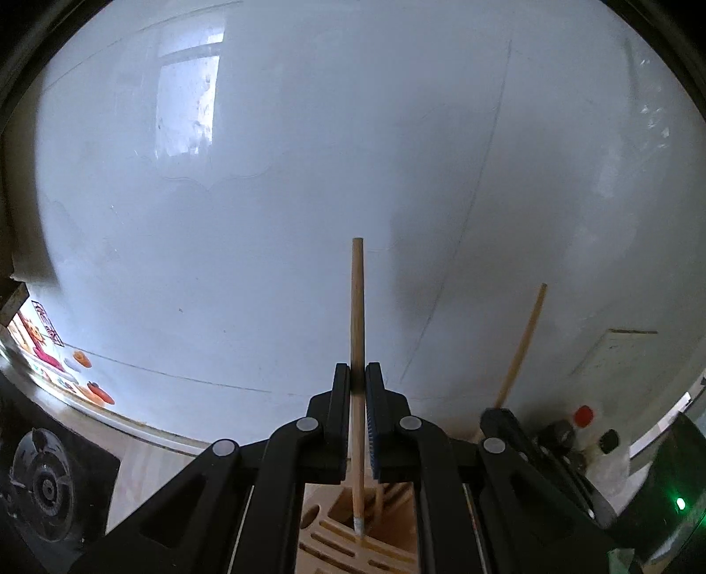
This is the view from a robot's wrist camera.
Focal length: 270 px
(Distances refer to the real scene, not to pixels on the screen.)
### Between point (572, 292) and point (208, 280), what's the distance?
About 28.8 cm, straight-line.

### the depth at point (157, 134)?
It's roughly 10.0 cm from the lens.

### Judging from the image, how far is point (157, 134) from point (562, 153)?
It comes to 23.9 cm.

